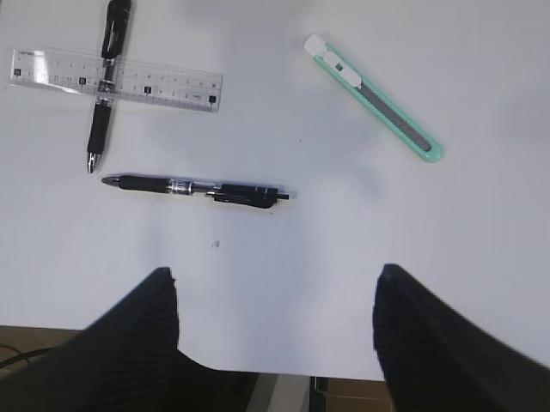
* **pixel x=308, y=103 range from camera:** 0.318 meters
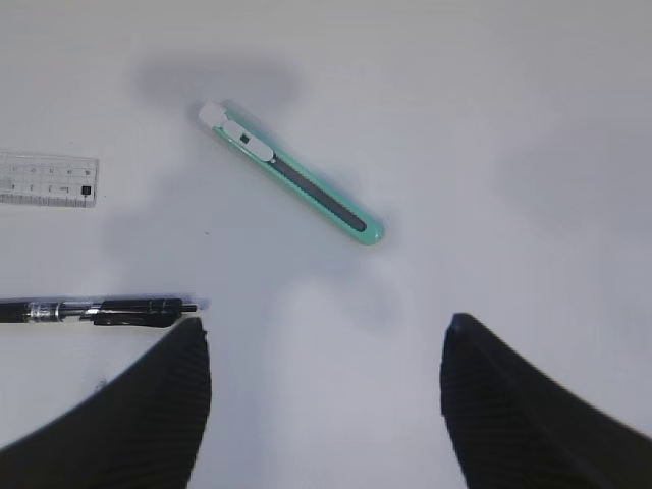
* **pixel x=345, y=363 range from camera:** 0.288 meters
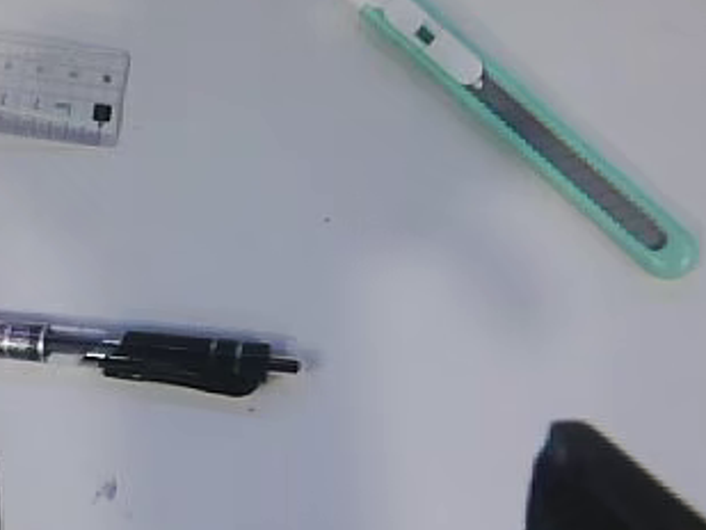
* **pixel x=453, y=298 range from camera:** 0.326 meters
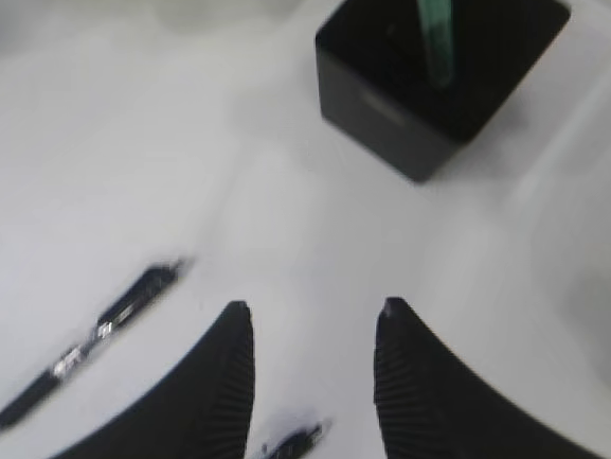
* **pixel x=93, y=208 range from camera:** 0.302 meters
